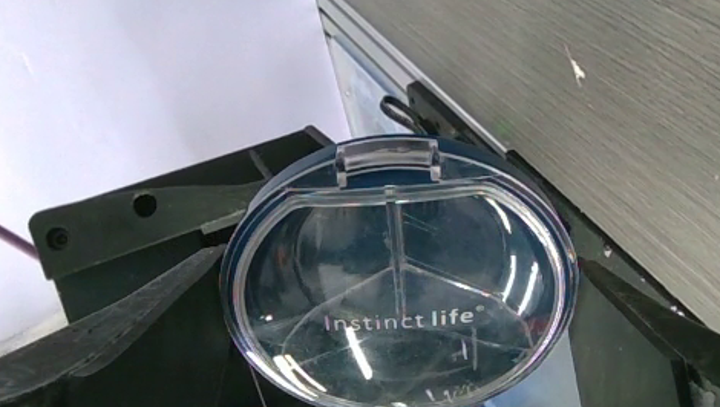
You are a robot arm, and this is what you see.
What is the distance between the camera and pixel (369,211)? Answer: About 0.134 metres.
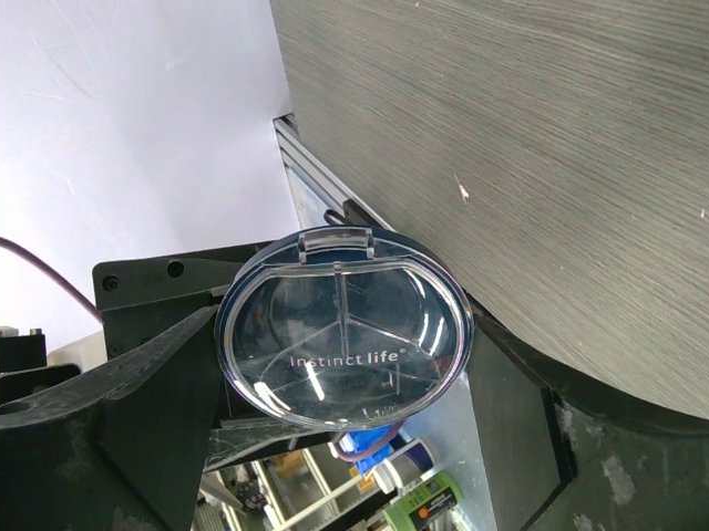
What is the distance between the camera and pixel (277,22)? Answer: About 0.515 metres.
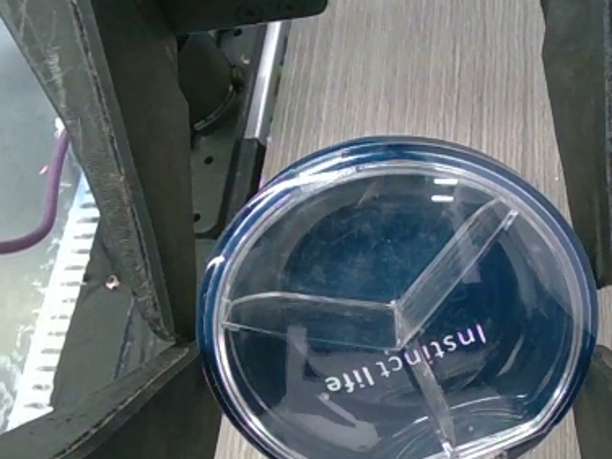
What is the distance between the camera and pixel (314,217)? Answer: About 0.126 metres.
